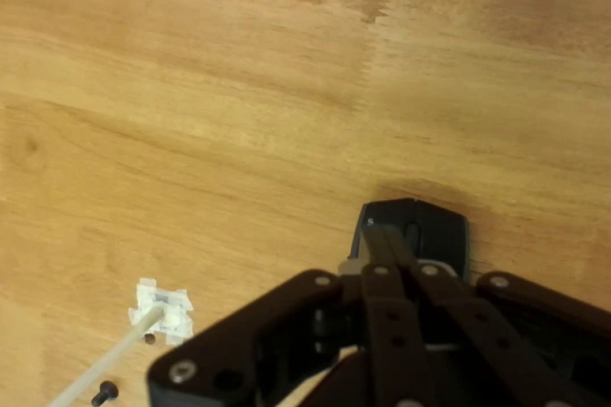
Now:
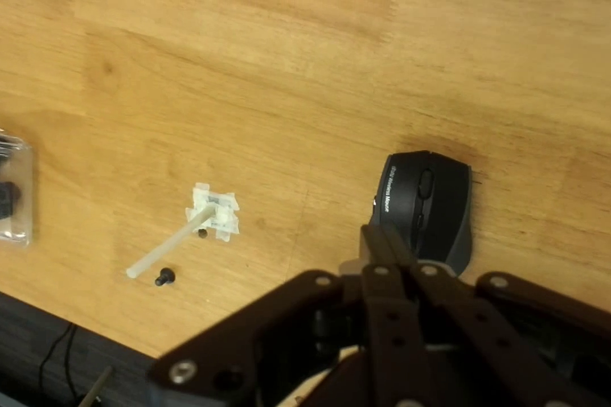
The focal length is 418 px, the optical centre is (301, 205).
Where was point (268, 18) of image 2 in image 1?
[218, 86]
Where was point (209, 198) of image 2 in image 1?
[156, 296]
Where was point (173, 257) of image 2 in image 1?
[116, 368]
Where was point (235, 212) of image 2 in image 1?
[188, 312]
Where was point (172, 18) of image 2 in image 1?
[106, 88]
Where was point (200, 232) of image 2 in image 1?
[146, 337]
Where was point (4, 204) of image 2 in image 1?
out of view
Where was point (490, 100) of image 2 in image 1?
[488, 176]
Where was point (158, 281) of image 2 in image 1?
[96, 401]
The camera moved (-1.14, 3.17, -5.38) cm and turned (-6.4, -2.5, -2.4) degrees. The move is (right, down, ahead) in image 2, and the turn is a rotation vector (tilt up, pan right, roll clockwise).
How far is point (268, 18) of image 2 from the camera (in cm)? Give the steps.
Same point in image 1: (218, 86)
Lens distortion: small
Corrected for the turn = (218, 86) rotated by (6.4, 2.5, 2.4) degrees = (240, 32)
Disparity in x = 240 - 268 = -28 px
Pixels from centre = 240 - 301 = -61 px
Depth = (focal length * move right - pixels from centre * move ahead) / disparity = (418 * (-1.14) - (-61) * (-5.38)) / (-28) = (-476.52 - 328.18) / (-28) = -804.7 / (-28) = 28.7 cm
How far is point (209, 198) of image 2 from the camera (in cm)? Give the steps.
Same point in image 1: (156, 296)
Lens distortion: small
Corrected for the turn = (156, 296) rotated by (6.4, 2.5, 2.4) degrees = (176, 242)
Disparity in y = 242 - 198 = 44 px
Pixels from centre = 242 - 205 = 37 px
Depth = (focal length * move down - pixels from centre * move ahead) / disparity = (418 * 3.17 - 37 * (-5.38)) / 44 = (1325.06 - (-199.06)) / 44 = 1524.12 / 44 = 34.6 cm
